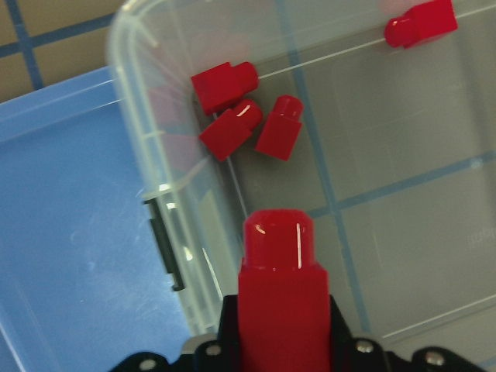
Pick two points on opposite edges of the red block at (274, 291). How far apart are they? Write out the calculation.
True size ≈ 3.1 cm
Opposite edges: (239, 291), (328, 291)
Size in pixels = 328 - 239 = 89 px
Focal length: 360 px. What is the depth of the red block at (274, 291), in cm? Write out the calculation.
Distance = focal length × true size / size in pixels = 360 × 3.1 / 89 = 12.5 cm
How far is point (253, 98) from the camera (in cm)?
34.7
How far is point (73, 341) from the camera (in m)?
0.364
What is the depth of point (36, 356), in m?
0.363
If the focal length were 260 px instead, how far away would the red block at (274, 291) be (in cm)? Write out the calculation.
Distance = focal length × true size / size in pixels = 260 × 3.1 / 89 = 9.1 cm
